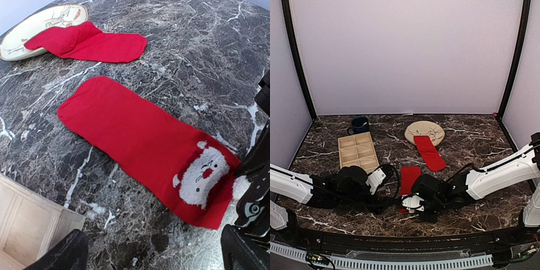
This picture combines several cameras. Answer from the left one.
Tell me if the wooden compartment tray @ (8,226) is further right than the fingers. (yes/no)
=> No.
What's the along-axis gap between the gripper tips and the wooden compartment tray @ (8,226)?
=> Approximately 1.5 in.
